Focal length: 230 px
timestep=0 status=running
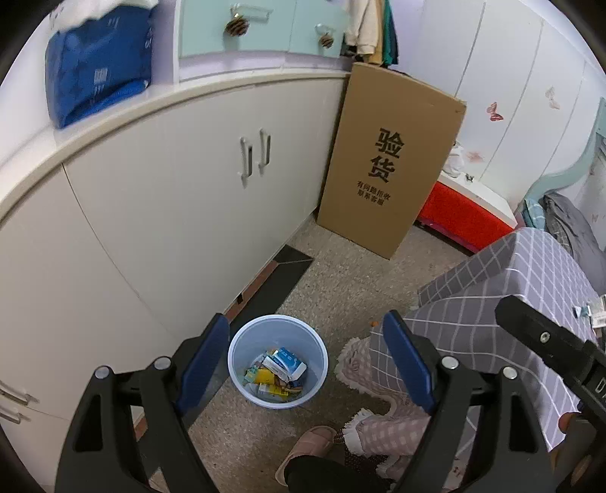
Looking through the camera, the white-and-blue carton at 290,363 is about 26.5 inches away.
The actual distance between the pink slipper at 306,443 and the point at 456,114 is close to 45.5 inches.
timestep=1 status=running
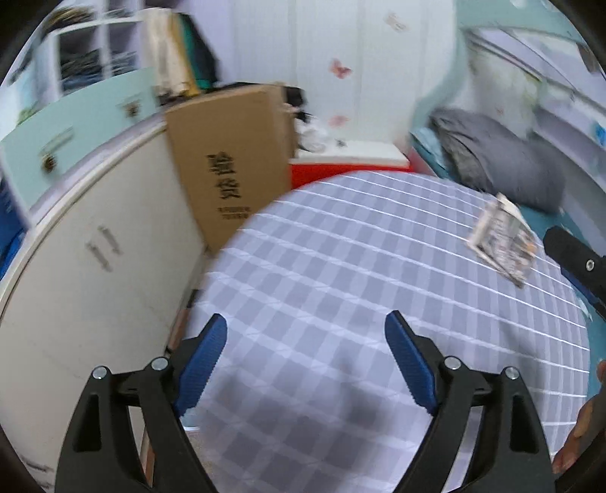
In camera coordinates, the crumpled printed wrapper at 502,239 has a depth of 9.5 inches.
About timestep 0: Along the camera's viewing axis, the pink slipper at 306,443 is 20.9 inches out.
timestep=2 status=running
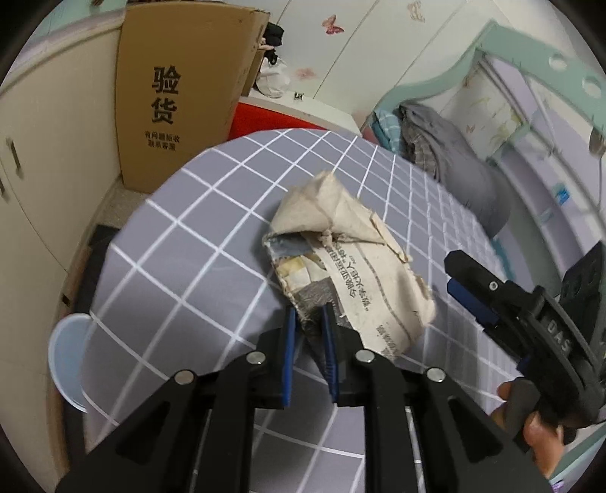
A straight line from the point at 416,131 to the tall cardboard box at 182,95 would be 42.1 inches long.
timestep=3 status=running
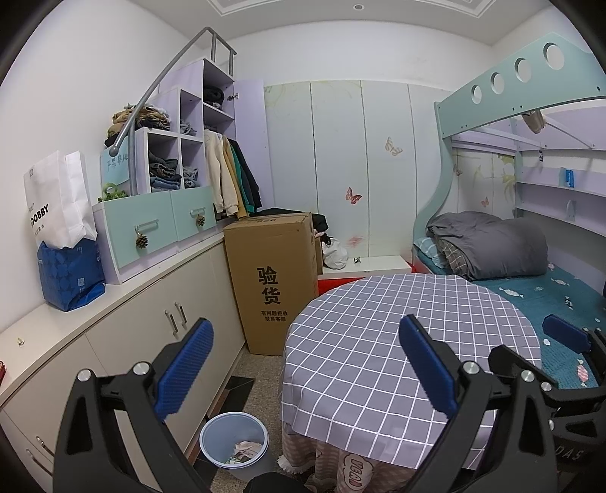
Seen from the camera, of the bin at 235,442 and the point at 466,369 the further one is the bin at 235,442.
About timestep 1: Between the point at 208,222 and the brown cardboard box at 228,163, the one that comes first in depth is the brown cardboard box at 228,163.
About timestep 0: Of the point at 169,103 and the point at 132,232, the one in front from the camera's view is the point at 169,103.
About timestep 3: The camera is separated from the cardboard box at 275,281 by 47.4 inches.
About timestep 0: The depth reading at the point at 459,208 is 42.5 inches.
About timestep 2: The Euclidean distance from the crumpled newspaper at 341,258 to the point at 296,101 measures 48.5 inches.
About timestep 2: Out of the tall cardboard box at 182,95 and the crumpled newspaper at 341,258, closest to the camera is the crumpled newspaper.
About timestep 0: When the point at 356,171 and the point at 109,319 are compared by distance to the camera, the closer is the point at 109,319.
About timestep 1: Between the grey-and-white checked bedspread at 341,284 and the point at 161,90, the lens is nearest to the grey-and-white checked bedspread at 341,284.
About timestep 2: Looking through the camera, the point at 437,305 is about 7.3 inches away.
